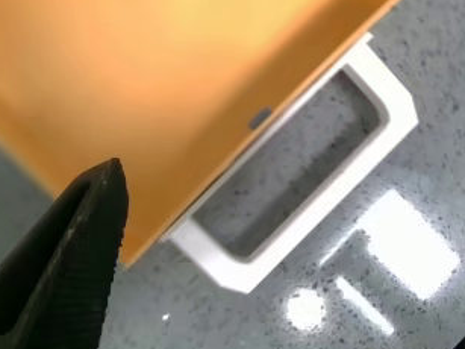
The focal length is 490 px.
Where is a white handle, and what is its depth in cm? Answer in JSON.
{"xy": [238, 272], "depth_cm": 26.3}
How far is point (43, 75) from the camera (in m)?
0.27
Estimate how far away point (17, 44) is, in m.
0.26
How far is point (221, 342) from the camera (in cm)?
29.7
